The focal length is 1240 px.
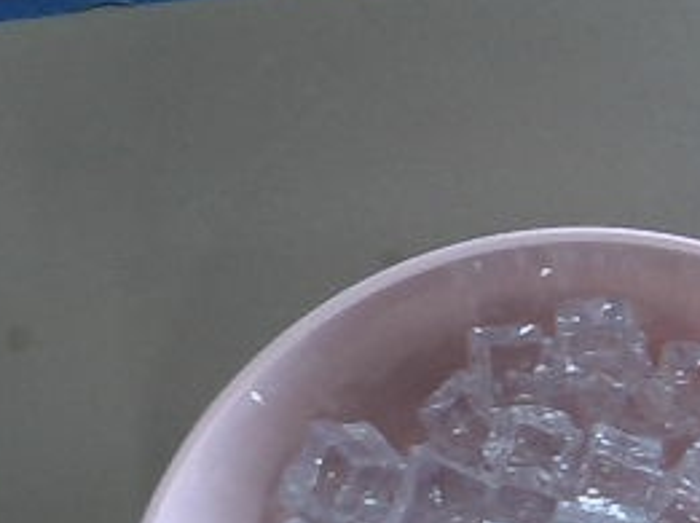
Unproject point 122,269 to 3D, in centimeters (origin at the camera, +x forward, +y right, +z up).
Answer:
(37.3, -6.8, -0.2)

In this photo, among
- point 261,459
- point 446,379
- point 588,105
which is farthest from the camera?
point 588,105

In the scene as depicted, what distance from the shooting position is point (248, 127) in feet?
1.22

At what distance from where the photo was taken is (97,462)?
1.214ft

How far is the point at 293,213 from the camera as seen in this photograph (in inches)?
14.51

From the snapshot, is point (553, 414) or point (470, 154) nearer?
point (553, 414)

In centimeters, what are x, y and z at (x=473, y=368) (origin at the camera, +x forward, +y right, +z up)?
(32.0, 3.2, -2.8)

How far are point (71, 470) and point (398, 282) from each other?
0.499ft

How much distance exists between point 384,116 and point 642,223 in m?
0.08

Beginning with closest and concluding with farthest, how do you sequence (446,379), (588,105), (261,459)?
(261,459), (446,379), (588,105)

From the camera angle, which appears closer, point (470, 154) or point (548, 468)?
point (548, 468)

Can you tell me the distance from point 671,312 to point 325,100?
12.7cm

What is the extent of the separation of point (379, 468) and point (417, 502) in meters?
0.01

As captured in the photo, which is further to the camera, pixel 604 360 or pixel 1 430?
pixel 1 430

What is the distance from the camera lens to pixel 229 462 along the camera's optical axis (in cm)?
28.7

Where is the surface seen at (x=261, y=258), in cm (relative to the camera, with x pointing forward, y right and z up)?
(36.9, -2.6, 0.1)

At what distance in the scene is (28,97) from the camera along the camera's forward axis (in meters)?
0.38

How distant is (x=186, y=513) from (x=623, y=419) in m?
0.11

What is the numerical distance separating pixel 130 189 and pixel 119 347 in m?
0.05

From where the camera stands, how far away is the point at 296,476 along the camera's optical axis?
1.056 ft

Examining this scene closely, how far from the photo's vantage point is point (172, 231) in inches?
14.64

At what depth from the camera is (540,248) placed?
265 mm

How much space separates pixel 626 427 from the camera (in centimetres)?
31.4
